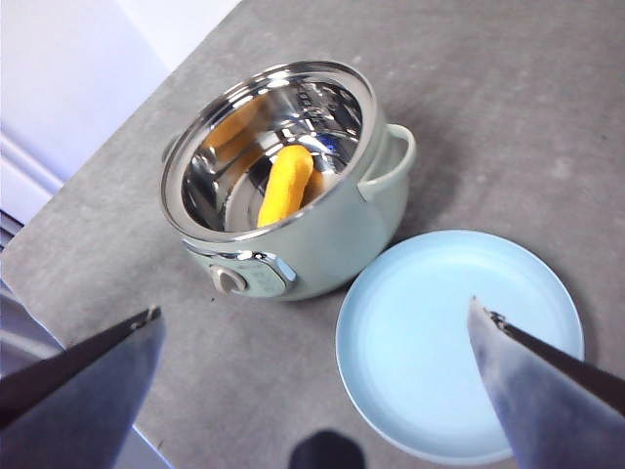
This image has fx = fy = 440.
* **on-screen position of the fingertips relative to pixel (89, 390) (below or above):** above
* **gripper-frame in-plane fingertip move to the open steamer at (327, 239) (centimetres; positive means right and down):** (+0.7, +7.5)
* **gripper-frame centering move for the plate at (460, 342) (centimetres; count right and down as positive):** (+12.3, +15.6)
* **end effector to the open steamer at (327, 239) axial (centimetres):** 24.7
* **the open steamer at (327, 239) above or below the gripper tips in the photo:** above
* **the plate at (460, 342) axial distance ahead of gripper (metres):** 0.209
